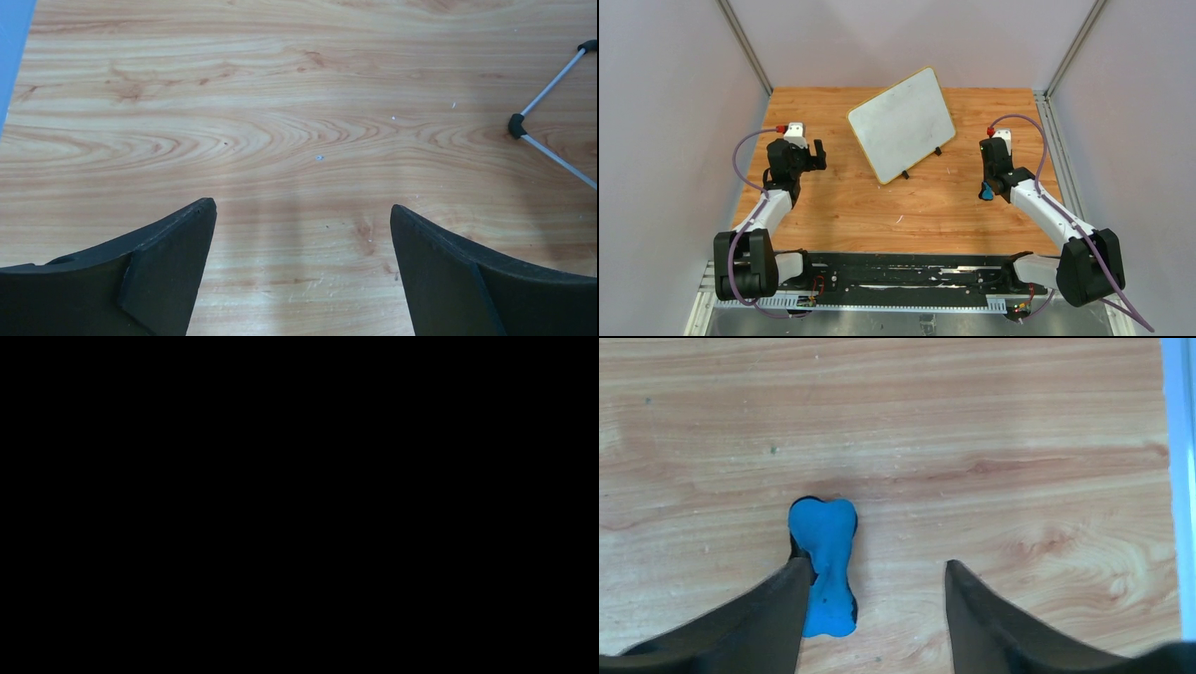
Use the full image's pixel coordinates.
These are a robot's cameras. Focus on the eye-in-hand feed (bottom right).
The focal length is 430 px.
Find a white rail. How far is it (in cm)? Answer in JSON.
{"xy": [1189, 458], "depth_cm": 33.6}
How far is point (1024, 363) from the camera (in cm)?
27.3
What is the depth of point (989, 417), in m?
0.27
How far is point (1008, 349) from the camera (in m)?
0.27
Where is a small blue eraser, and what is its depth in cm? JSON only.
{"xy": [823, 562], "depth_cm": 22.3}
